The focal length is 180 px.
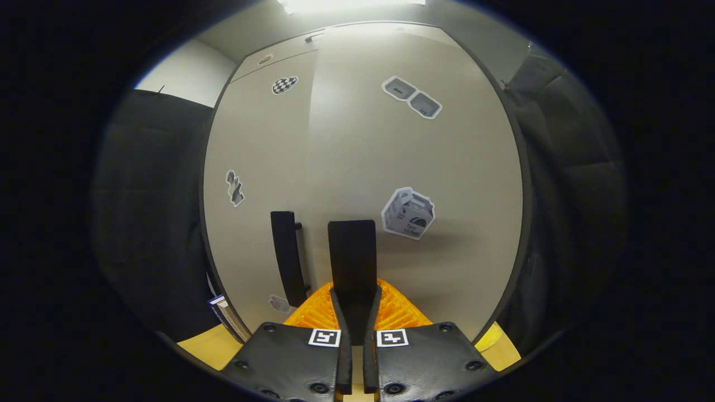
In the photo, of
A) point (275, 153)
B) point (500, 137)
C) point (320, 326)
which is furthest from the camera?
point (275, 153)

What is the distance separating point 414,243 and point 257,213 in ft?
0.55

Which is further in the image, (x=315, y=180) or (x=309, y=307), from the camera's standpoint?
(x=315, y=180)

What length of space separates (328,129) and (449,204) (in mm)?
130

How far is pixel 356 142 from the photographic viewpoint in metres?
0.15

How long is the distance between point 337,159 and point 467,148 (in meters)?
0.12

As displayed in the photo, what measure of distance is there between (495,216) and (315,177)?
16.8 centimetres

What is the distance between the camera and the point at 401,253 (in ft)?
0.47

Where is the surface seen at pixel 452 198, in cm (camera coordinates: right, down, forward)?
(7.7, -0.6, 13.4)

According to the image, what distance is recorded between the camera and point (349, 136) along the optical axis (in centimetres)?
14.7

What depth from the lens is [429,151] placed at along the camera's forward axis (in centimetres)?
13.5

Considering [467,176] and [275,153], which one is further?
[275,153]

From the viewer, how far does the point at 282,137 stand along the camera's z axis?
0.546ft

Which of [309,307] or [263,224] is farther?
[263,224]

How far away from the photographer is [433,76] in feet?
0.41

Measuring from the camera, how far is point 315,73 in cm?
15.1

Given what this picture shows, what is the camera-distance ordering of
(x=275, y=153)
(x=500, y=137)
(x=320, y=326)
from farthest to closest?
1. (x=275, y=153)
2. (x=500, y=137)
3. (x=320, y=326)

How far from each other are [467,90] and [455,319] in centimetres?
27.6

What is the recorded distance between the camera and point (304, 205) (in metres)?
0.16

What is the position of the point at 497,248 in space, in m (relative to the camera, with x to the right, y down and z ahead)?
(0.131, 0.047, 0.128)

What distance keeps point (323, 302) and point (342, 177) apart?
0.11m

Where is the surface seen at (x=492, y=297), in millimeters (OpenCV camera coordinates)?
(147, 115, 130)

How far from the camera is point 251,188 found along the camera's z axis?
0.590 ft
